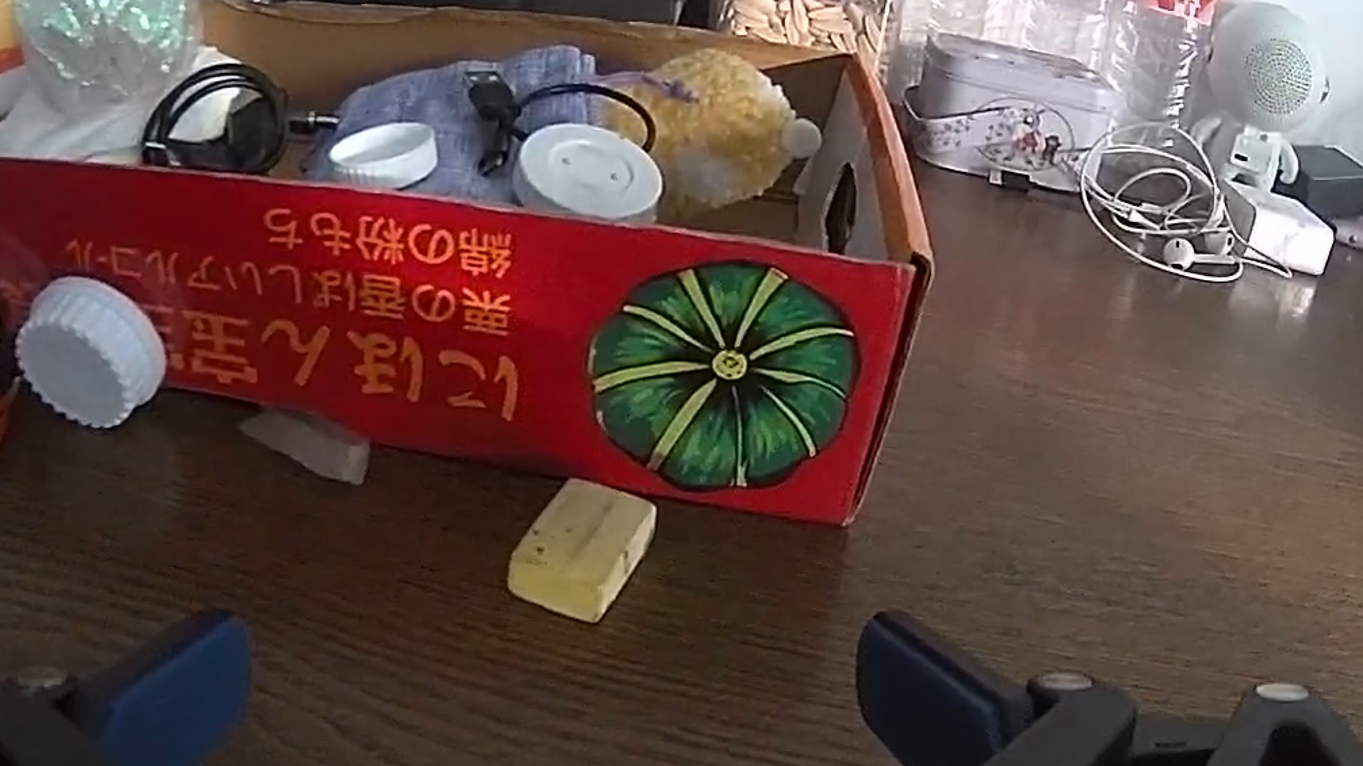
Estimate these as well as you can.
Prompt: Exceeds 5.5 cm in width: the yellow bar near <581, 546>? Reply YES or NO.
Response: NO

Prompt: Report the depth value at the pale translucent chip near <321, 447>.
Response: The depth is 24.0 cm.

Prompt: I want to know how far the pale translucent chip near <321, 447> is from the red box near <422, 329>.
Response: Around 3.9 cm, point to point.

